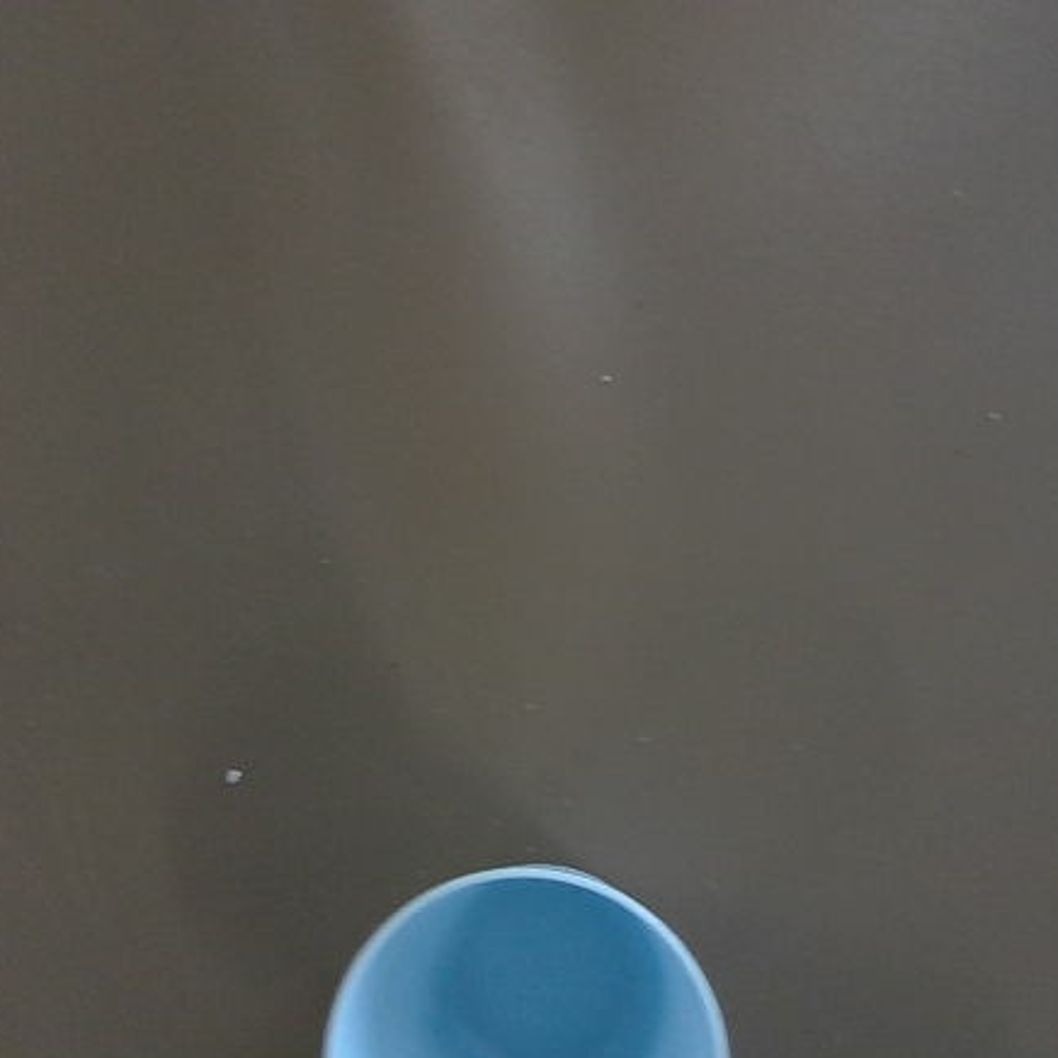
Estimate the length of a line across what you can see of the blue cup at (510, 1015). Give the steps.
Real size ≈ 9.0 cm
Endpoints: (331, 1015), (719, 1015)
Size in the image = 719 − 331 = 388 px
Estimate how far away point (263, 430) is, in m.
0.31
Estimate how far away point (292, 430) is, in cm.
31.4
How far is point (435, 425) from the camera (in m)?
0.32
